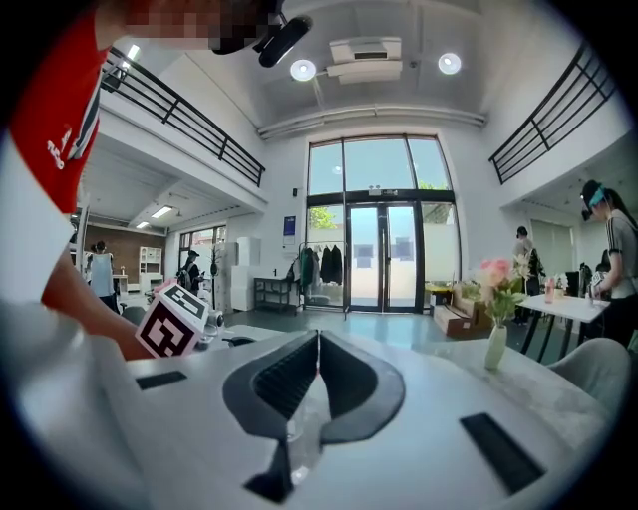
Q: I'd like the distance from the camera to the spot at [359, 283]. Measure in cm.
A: 311.7 cm.
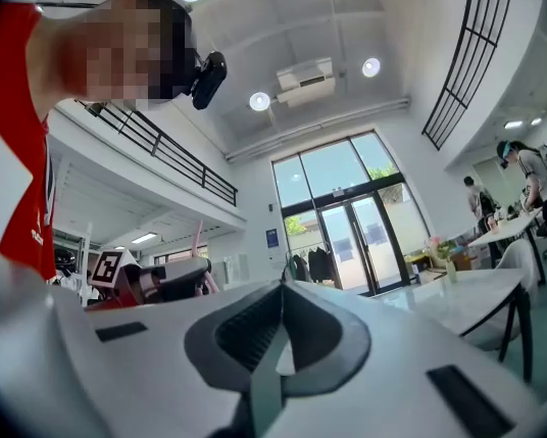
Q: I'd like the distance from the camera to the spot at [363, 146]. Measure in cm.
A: 384.1 cm.
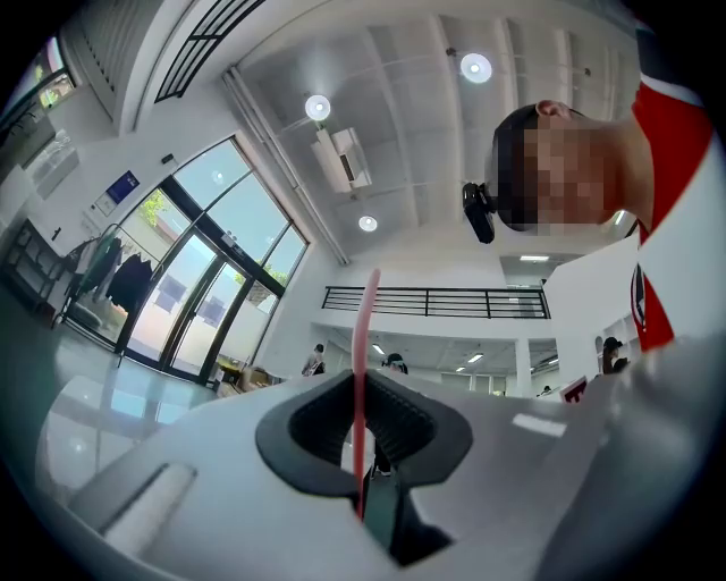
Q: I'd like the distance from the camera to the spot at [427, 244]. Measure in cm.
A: 518.5 cm.
